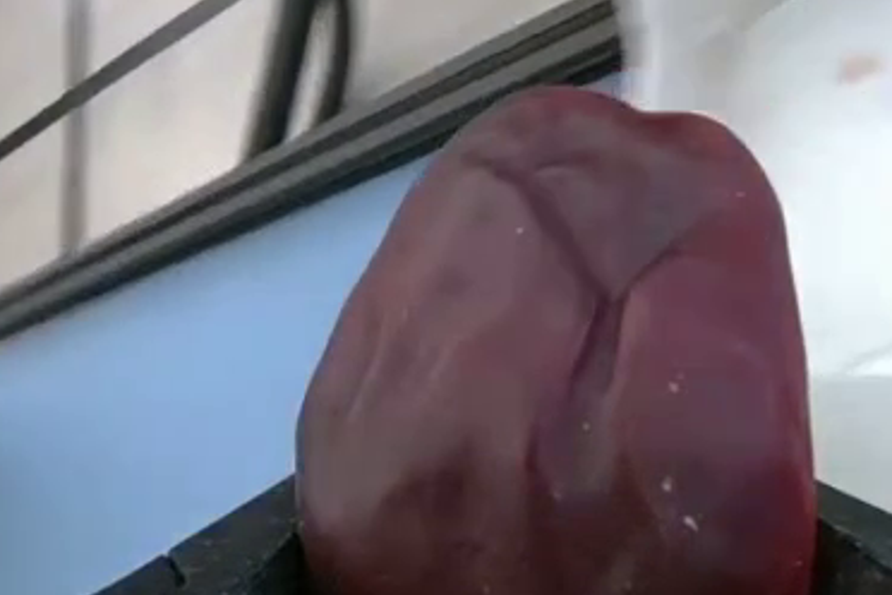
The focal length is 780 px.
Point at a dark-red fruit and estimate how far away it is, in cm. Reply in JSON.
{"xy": [567, 421], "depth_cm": 7.3}
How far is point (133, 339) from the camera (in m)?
0.380
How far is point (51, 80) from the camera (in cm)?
221.9
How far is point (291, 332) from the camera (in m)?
0.318
